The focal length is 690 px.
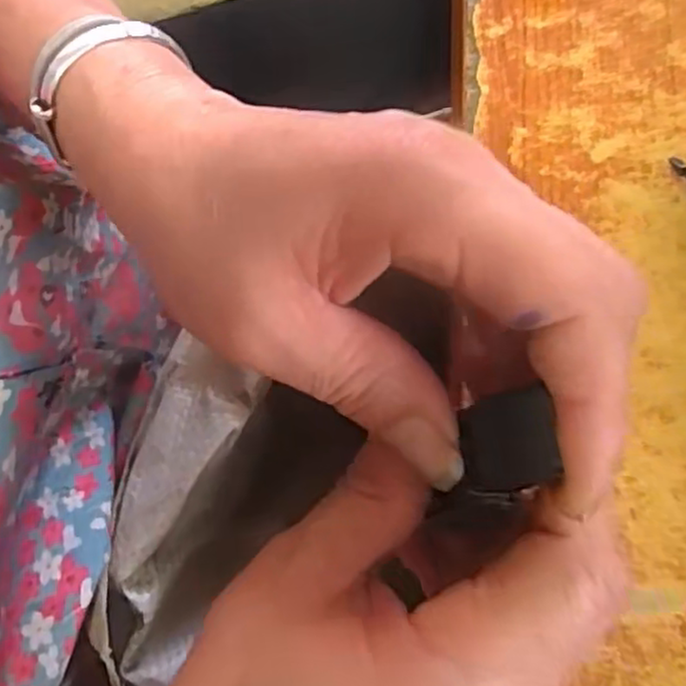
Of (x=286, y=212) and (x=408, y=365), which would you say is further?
(x=408, y=365)

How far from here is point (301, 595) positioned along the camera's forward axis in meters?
0.174

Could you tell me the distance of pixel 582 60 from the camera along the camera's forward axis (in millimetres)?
260

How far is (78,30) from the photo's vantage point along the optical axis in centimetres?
17.8

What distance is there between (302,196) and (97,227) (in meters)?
0.168

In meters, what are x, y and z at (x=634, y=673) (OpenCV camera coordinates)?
(0.081, 0.093, 0.235)

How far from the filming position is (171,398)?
13.07 inches

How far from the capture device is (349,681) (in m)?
0.159

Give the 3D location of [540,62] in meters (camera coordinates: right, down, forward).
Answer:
(0.072, -0.106, 0.259)

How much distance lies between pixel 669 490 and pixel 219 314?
0.523ft

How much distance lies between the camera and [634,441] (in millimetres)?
243

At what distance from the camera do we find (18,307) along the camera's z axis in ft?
0.737

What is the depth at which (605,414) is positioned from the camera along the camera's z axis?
14.8 cm

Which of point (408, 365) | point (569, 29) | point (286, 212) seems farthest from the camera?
point (569, 29)

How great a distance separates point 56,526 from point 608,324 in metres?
0.237

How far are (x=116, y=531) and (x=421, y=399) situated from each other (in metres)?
0.202

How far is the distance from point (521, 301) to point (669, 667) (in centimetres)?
14.7

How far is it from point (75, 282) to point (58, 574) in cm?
11.7

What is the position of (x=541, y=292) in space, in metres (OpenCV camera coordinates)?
(0.037, -0.011, 0.142)

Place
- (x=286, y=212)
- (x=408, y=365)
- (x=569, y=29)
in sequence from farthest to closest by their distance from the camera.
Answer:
(x=569, y=29) → (x=408, y=365) → (x=286, y=212)

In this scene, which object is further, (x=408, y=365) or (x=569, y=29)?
(x=569, y=29)

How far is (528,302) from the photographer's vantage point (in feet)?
0.470
